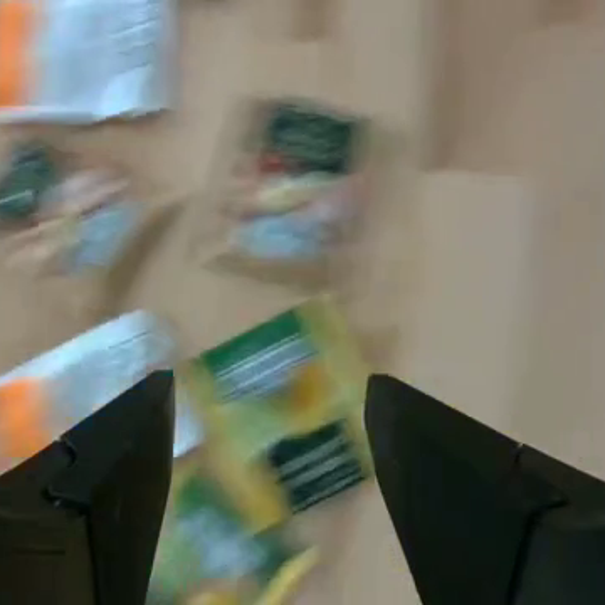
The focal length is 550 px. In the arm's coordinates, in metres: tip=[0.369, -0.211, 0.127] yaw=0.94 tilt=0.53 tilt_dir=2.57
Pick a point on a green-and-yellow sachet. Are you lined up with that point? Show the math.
Green-and-yellow sachet: at (276, 419)
Where the gripper would land: (265, 403)
Offset right in the picture ≈ 0.004 m
Offset up in the picture ≈ -0.007 m
Picture right, in the arm's axes = (cos(yaw), sin(yaw)) = (cos(0.94), sin(0.94)) = (0.590, 0.808)
Picture up, in the arm's axes = (-sin(yaw), cos(yaw)) = (-0.808, 0.590)
Move = offset right × picture right + offset up × picture up = 0.004 × (0.590, 0.808) + (-0.007) × (-0.808, 0.590) = (0.008, -0.001) m
Target = tip + move = (0.369, -0.211) + (0.008, -0.001) = (0.377, -0.212) m
Length of the move = √(0.008² + (-0.001)²) = 0.008 m
Lined up (within 0.02 m)? 0.008 < 0.02, so yes
